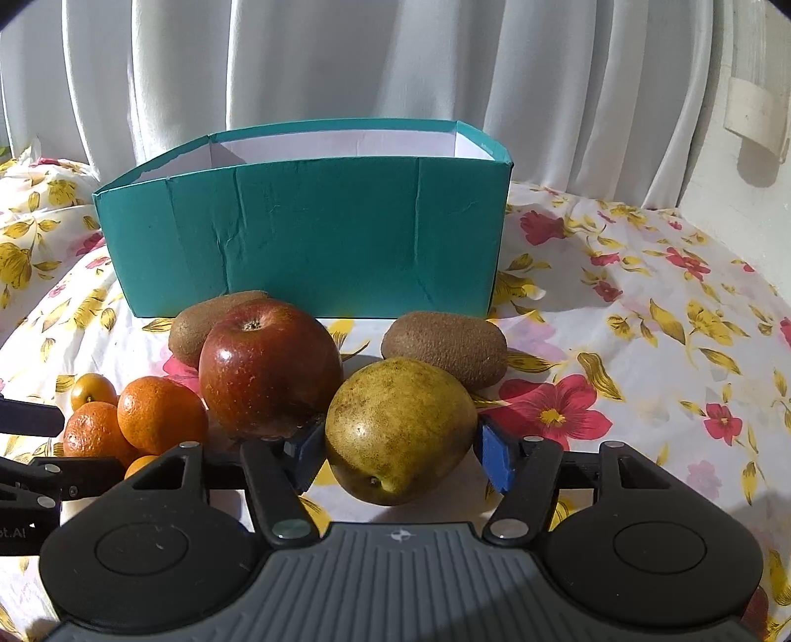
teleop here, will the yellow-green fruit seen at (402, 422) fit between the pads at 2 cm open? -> No
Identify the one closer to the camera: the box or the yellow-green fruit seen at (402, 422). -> The yellow-green fruit
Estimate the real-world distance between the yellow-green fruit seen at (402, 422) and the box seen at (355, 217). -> 13.1 cm
